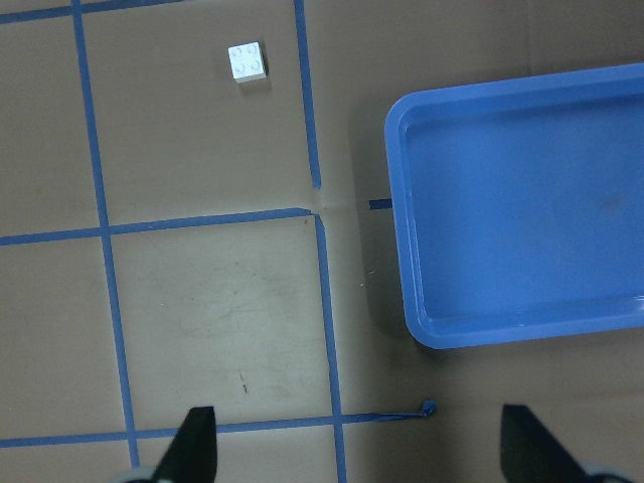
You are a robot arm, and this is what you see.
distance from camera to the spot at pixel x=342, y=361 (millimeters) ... 529
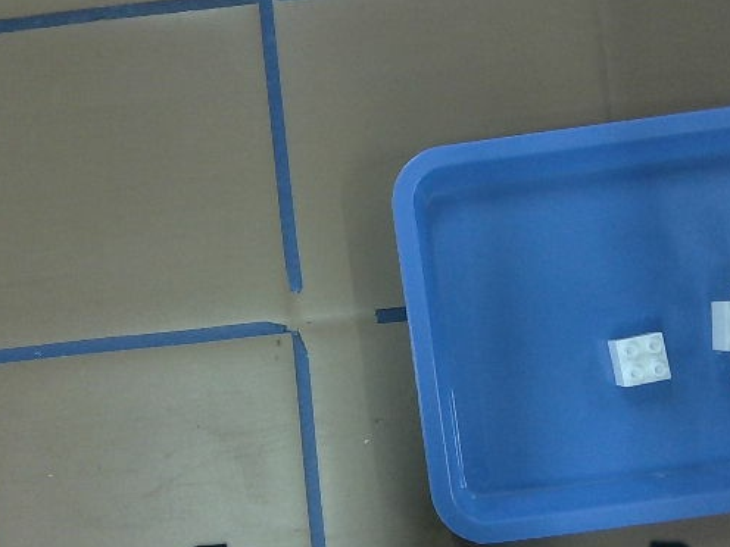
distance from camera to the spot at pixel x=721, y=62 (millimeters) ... 486
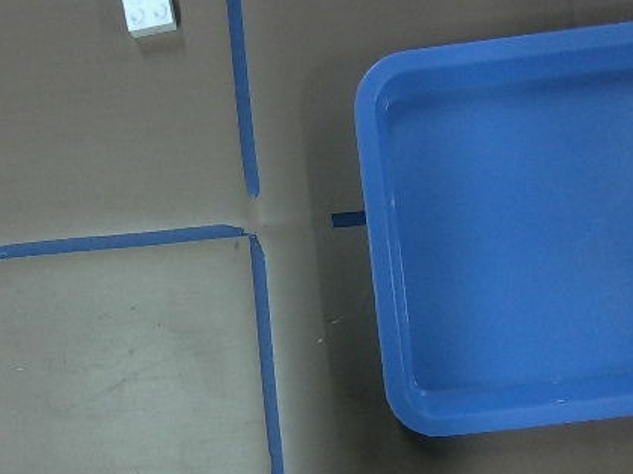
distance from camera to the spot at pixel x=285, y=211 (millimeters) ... 516
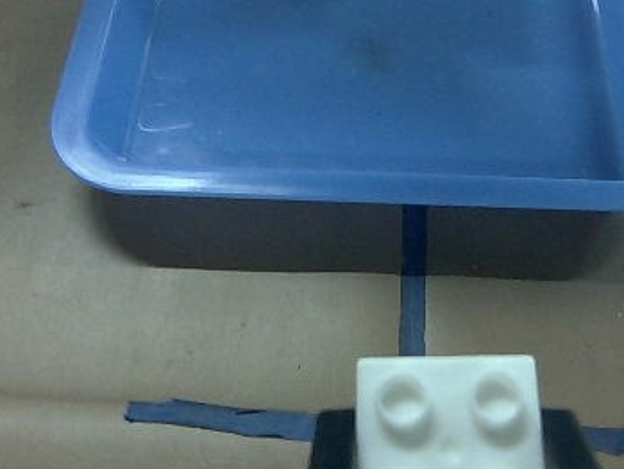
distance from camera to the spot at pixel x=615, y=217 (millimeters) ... 344
